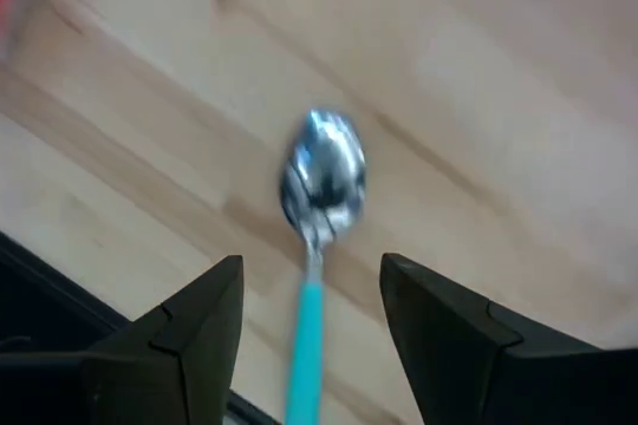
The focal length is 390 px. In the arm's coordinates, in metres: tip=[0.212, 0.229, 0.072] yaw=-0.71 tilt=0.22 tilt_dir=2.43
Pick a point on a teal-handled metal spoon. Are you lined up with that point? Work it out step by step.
Teal-handled metal spoon: at (314, 230)
Where the gripper would land: (344, 194)
Error right in the picture ≈ -0.013 m
Error up in the picture ≈ -0.018 m
Picture right, in the arm's axes = (cos(yaw), sin(yaw)) = (cos(-0.71), sin(-0.71)) = (0.758, -0.652)
Picture up, in the arm's axes = (-sin(yaw), cos(yaw)) = (0.652, 0.758)
Move = error right × picture right + error up × picture up = -0.013 × (0.758, -0.652) + (-0.018) × (0.652, 0.758) = (-0.022, -0.005) m
New position = tip + move = (0.212, 0.229) + (-0.022, -0.005) = (0.190, 0.224) m
Length of the move = √((-0.022)² + (-0.005)²) = 0.023 m
Lined up (within 0.02 m)? 0.023 ≥ 0.02, so no
